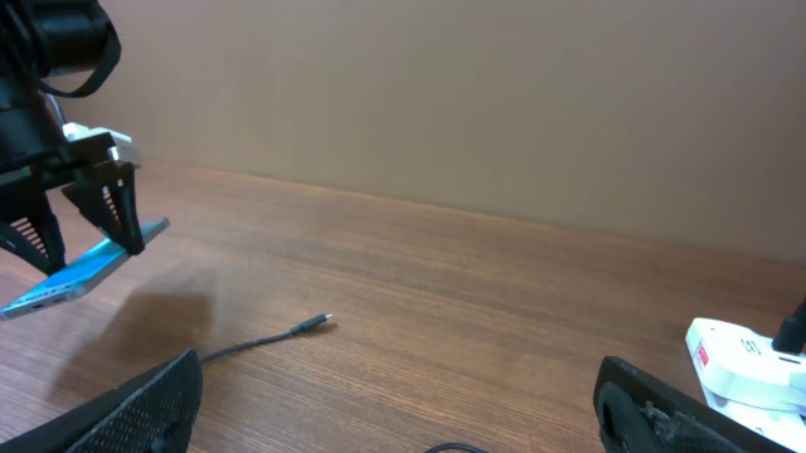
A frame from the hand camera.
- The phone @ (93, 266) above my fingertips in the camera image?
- Yes.
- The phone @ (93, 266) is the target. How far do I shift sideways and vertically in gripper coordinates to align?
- Move 24.7 cm left and 9.4 cm down.
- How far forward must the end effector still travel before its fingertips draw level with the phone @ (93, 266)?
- Still 20.8 cm.
